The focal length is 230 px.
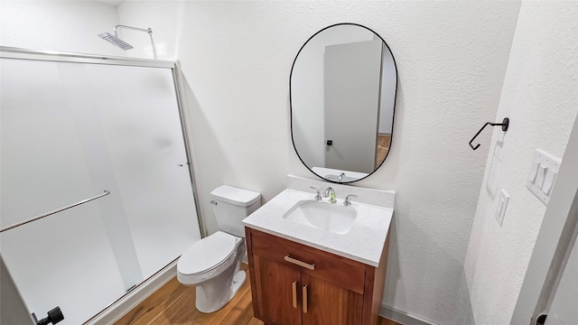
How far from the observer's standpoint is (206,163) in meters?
1.99

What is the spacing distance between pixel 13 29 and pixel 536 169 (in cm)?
289

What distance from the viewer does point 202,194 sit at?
84.1 inches

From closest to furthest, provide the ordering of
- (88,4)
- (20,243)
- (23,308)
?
(23,308), (20,243), (88,4)

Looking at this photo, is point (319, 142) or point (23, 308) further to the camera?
point (319, 142)

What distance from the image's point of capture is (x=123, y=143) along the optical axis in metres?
1.67

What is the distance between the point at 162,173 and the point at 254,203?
32.7 inches

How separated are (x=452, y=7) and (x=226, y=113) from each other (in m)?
1.39

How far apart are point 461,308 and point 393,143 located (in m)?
0.94

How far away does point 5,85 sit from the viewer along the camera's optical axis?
4.07 ft

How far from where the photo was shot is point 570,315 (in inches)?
17.6

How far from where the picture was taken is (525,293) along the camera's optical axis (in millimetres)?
594

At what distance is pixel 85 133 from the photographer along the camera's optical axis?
1.52 meters

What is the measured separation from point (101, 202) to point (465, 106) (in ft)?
7.47

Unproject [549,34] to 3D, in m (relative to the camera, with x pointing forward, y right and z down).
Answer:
(0.65, 0.72, -0.35)

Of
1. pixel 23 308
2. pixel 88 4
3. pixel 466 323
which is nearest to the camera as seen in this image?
pixel 23 308

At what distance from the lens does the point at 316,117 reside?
1.43 m

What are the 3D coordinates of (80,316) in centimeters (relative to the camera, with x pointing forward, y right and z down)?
(153, -136, 100)

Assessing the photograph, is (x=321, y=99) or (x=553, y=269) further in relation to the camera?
(x=321, y=99)

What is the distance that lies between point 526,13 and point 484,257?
940mm

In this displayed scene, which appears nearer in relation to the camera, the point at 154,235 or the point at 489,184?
the point at 489,184

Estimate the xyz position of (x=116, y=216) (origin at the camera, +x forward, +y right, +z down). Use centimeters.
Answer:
(172, -127, 40)

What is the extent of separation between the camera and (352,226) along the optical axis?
1.20 m
